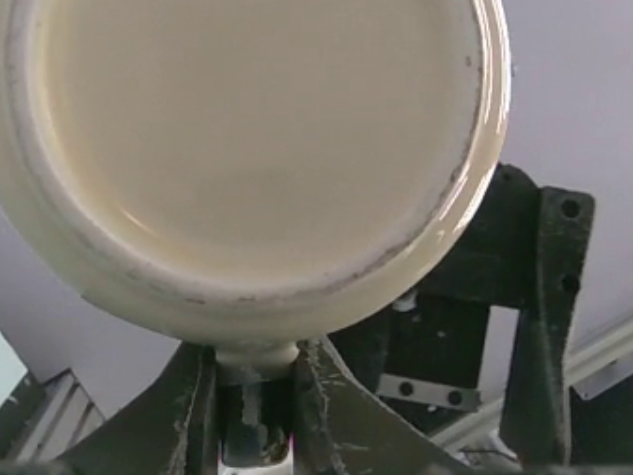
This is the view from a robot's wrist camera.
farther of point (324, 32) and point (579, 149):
Point (579, 149)
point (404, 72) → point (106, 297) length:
5.7 centimeters
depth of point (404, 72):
11.3 centimeters
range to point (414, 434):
8.8 centimeters
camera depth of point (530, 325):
26.6 centimeters
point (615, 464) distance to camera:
96.1 centimeters
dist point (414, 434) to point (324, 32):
6.0 centimeters
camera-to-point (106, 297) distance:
10.9 centimeters
